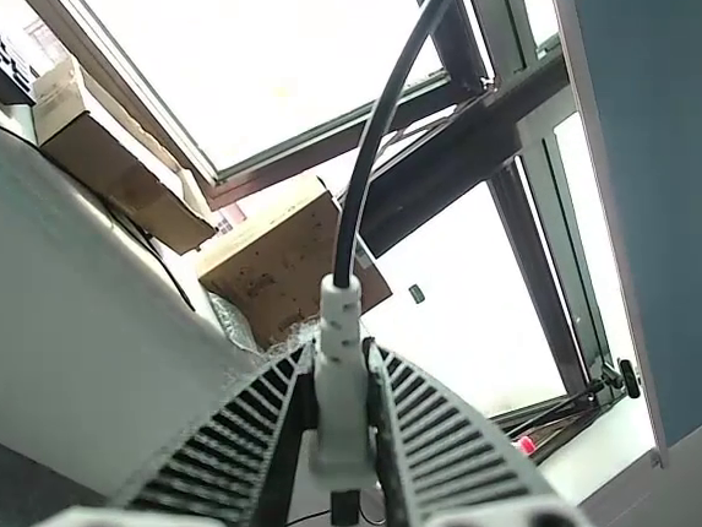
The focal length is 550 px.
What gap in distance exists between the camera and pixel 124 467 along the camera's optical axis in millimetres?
668

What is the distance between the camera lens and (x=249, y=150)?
31.15 inches

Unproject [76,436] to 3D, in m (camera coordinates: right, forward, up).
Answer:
(-0.306, 0.620, -0.194)

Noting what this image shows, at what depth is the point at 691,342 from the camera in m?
0.849

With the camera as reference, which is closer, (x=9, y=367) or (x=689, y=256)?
(x=9, y=367)

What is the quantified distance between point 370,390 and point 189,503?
50 millimetres

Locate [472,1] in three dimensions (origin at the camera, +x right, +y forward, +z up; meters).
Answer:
(0.151, 0.699, 0.326)

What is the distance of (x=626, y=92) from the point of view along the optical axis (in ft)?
2.007

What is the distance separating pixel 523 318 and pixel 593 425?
0.317 metres

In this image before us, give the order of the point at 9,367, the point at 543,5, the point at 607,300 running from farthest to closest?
1. the point at 607,300
2. the point at 543,5
3. the point at 9,367

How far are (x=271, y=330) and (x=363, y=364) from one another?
0.546 meters

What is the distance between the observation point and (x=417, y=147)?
29.13 inches

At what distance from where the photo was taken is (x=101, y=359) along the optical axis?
1.863 ft

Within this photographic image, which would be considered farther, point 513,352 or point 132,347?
point 513,352

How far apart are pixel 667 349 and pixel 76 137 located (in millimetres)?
839

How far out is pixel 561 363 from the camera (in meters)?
1.043

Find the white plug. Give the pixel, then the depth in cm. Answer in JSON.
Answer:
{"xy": [341, 390], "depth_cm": 12.2}

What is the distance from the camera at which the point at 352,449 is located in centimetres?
12.4
